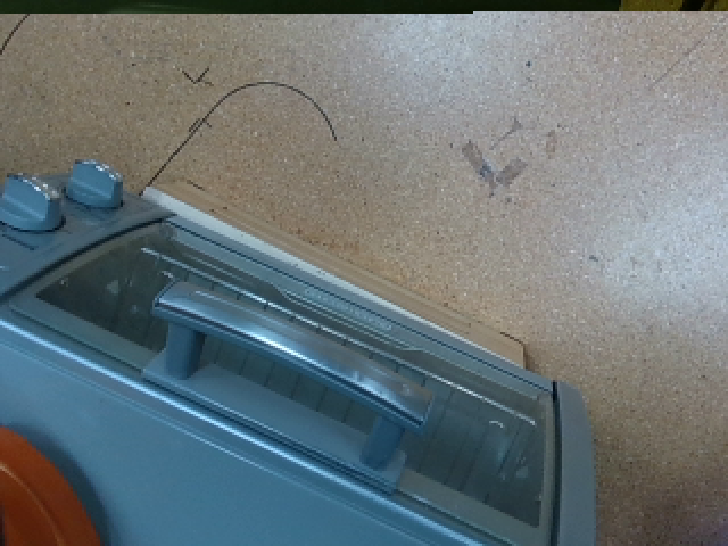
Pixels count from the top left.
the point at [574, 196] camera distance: 520 mm
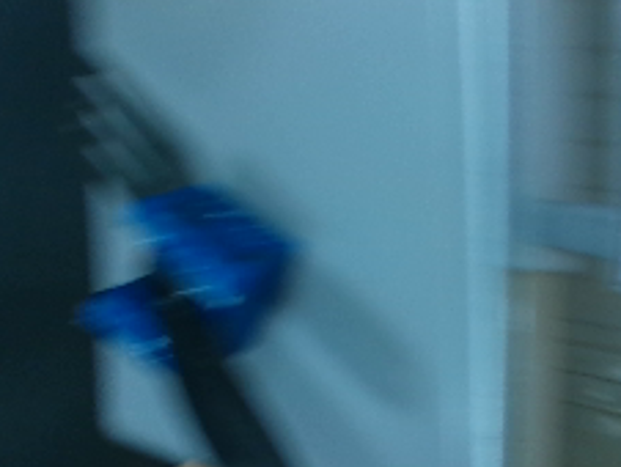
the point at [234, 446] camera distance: 218 mm
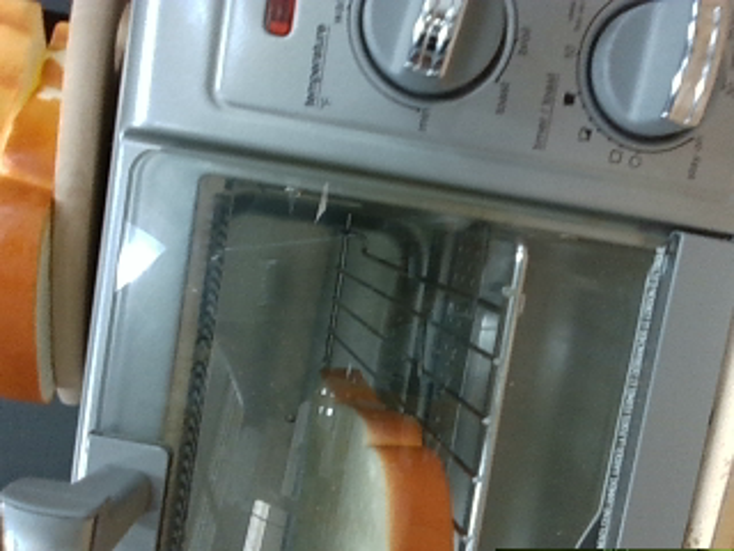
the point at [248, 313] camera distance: 213 mm
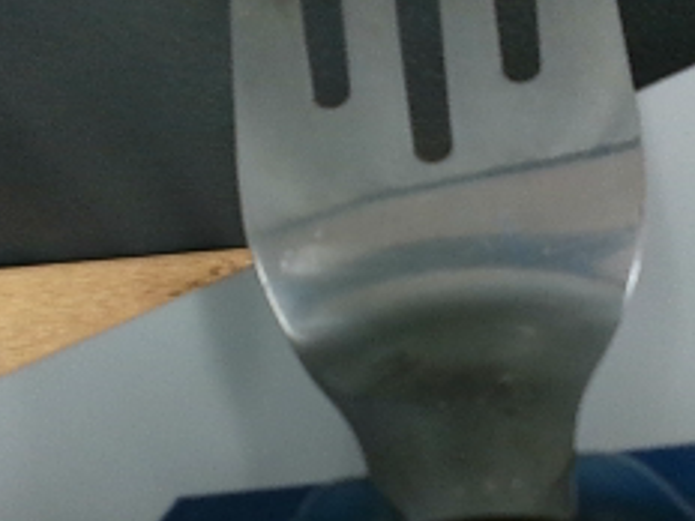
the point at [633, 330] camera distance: 128 mm
